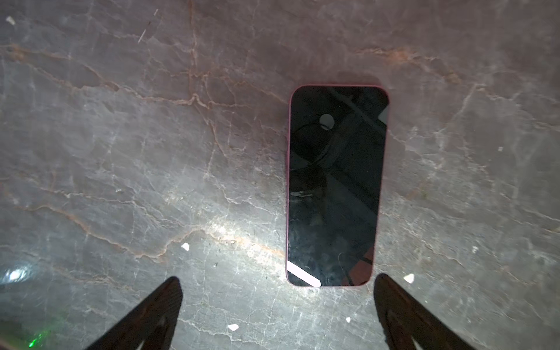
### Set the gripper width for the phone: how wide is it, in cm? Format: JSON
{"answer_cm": 7.0}

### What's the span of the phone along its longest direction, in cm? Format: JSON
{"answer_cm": 14.5}

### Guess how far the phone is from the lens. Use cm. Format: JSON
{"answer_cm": 13.8}

